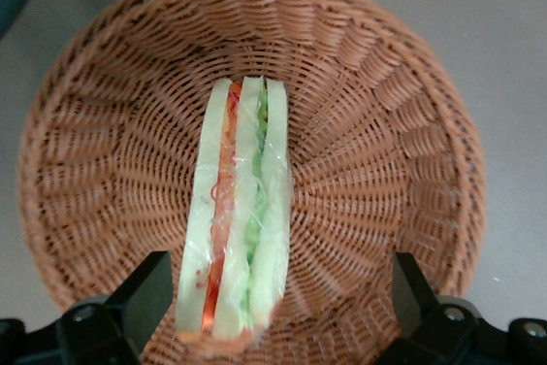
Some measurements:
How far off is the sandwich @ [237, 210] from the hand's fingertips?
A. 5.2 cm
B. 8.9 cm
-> A. 5.2 cm
